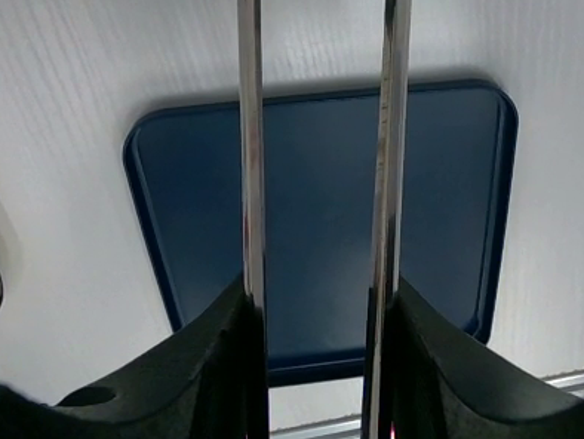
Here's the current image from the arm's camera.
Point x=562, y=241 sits 12.7 inches from the camera.
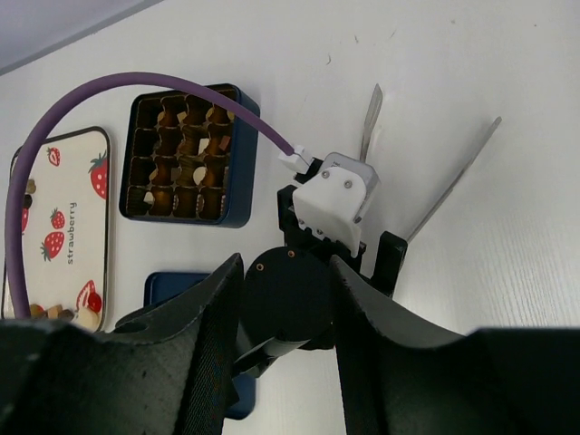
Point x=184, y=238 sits 20.5 inches from the camera.
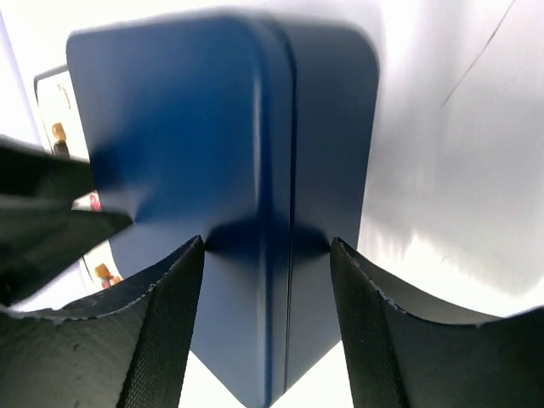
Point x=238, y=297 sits 5.5 inches from the camera.
